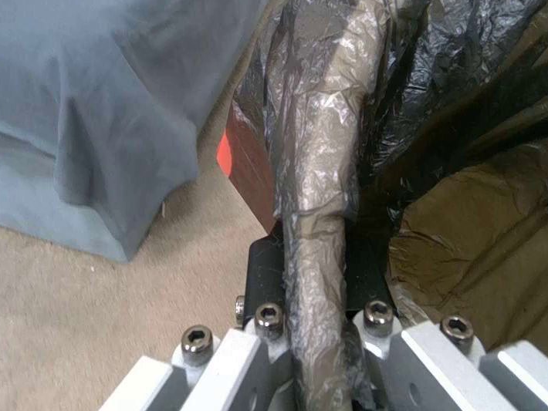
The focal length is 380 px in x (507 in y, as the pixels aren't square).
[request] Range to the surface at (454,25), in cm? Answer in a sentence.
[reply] Seen from the camera, the surface at (454,25) lies at a depth of 13.5 centimeters.
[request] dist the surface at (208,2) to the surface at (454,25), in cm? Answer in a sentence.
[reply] The direct distance between the surface at (208,2) and the surface at (454,25) works out to 50.3 centimeters.
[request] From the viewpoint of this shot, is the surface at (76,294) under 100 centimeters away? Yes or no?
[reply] Yes.
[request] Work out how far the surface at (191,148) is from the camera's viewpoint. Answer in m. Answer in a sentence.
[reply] The range from the camera to the surface at (191,148) is 0.491 meters.
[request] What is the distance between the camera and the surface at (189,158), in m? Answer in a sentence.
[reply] Along the camera's viewing axis, the surface at (189,158) is 0.485 meters out.
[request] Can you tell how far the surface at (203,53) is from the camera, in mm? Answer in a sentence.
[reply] Along the camera's viewing axis, the surface at (203,53) is 574 millimeters out.
